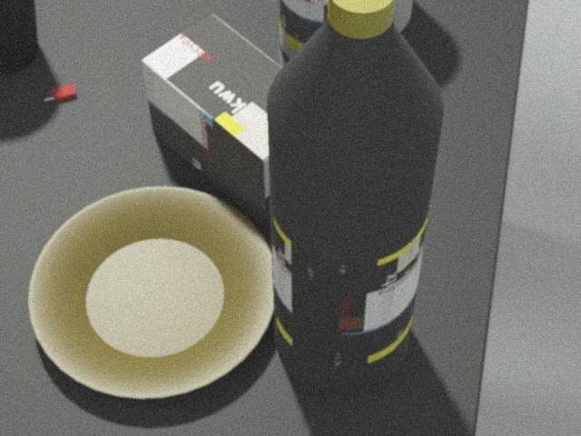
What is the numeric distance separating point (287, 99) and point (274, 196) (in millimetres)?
72

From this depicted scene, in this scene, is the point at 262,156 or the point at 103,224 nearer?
the point at 262,156

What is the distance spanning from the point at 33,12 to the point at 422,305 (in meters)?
0.365

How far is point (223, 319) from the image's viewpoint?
0.775 meters

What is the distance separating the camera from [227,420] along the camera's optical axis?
74.0cm

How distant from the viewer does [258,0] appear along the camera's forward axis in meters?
0.953

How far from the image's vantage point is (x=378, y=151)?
554mm

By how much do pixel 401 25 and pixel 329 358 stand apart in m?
0.327

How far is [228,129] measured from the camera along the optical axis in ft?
2.544

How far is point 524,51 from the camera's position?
2.108 metres

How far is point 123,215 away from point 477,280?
0.814 feet

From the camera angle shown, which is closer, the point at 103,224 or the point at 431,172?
the point at 431,172

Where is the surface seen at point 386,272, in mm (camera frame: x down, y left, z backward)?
(30, -52, -638)

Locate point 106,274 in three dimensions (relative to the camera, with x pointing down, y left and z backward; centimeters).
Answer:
(3.9, 12.5, -79.8)

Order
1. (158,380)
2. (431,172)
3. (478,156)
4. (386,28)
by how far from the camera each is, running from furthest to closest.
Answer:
(478,156) → (158,380) → (431,172) → (386,28)

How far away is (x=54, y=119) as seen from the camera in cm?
88.2

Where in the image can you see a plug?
(61,94)

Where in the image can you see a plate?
(152, 292)

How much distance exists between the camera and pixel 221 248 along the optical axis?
0.804m
